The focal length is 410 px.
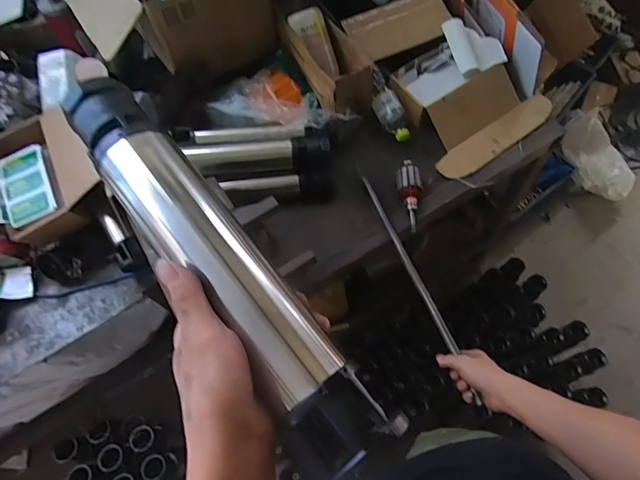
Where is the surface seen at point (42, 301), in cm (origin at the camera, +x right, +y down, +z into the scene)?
(-60.9, 13.7, 97.8)

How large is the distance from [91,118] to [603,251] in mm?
1874

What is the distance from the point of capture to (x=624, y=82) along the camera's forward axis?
74.06 inches

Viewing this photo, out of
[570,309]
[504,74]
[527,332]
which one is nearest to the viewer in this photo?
[504,74]

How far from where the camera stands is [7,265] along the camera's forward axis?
992mm

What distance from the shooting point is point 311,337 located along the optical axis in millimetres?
289

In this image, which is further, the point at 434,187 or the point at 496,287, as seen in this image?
the point at 496,287

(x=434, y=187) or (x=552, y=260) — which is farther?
(x=552, y=260)

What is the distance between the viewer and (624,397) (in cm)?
132.2

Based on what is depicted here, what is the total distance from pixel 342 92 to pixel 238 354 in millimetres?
748

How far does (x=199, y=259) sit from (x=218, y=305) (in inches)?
1.72

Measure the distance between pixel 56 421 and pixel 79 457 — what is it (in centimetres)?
42.0

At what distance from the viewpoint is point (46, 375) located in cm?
119.3

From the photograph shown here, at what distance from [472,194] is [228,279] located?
1256mm

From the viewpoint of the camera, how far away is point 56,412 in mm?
1370

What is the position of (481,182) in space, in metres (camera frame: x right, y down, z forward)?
(0.366, -0.129, 0.899)

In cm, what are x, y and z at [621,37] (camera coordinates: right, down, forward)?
(155.6, -104.8, 199.4)

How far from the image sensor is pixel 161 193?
0.33 meters

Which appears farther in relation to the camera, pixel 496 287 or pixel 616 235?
pixel 616 235

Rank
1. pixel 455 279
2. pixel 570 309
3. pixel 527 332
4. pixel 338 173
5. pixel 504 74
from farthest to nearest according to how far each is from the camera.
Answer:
pixel 570 309 → pixel 455 279 → pixel 527 332 → pixel 504 74 → pixel 338 173

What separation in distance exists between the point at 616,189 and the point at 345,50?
1.28 m

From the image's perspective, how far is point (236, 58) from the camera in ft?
3.08

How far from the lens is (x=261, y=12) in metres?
0.92
